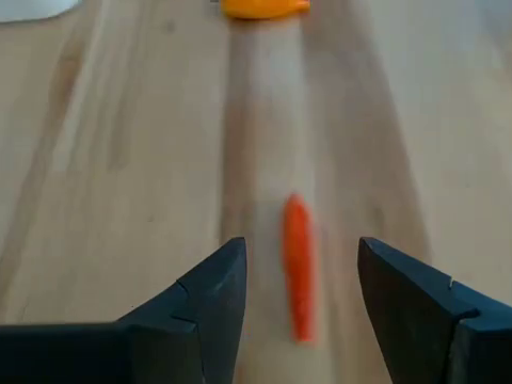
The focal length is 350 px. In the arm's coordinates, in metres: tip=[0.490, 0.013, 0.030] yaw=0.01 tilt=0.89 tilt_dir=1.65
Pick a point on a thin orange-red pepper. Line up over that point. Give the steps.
Thin orange-red pepper: pixel (297, 268)
Spot straight below the gripper: (309, 275)
Error right in the image ~ -0.004 m
Error up in the image ~ 0.002 m
Image right, in the arm's axes = (cos(yaw), sin(yaw)) = (cos(0.01), sin(0.01)) = (1.000, 0.010)
Image up, in the arm's axes = (-sin(yaw), cos(yaw)) = (-0.010, 1.000)
Move = error right * image right + error up * image up = -0.004 * (1.000, 0.010) + 0.002 * (-0.010, 1.000) = (-0.004, 0.002) m
New position = tip + move = (0.490, 0.013) + (-0.004, 0.002) = (0.486, 0.015) m
Distance to move = sqrt((-0.004)**2 + 0.002**2) = 0.004 m
Lined up before moving (within 0.02 m)? 0.004 < 0.02, so yes
